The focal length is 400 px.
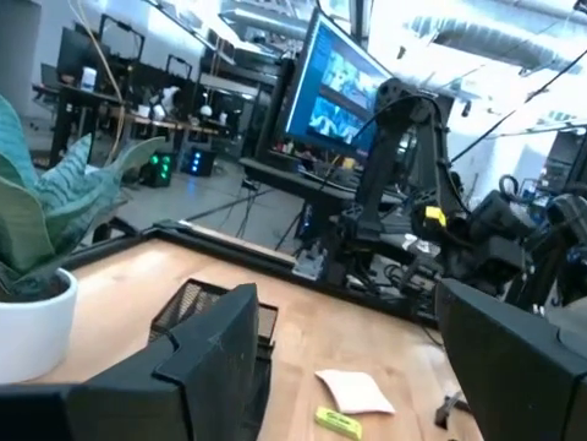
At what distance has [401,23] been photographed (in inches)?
179.91

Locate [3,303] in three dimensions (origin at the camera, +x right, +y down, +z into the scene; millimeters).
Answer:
(-248, 71, 343)

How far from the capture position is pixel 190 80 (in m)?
5.24

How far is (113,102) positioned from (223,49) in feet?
5.89

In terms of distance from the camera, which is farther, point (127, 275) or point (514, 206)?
point (127, 275)

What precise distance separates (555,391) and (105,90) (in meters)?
4.67

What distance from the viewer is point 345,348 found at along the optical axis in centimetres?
57.8

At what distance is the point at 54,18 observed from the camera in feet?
15.50

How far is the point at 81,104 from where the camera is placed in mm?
4008

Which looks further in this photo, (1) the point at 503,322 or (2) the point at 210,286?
(2) the point at 210,286

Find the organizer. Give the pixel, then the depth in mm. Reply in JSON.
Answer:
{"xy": [188, 301], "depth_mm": 405}

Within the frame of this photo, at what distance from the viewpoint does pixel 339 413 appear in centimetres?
41.5

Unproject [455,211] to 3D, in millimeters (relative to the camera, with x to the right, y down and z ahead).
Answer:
(240, -14, 578)

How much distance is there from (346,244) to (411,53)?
15.702 feet

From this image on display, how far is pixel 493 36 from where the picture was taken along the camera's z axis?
4223 mm

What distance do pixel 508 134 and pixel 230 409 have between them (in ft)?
17.64

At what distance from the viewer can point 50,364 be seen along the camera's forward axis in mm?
366
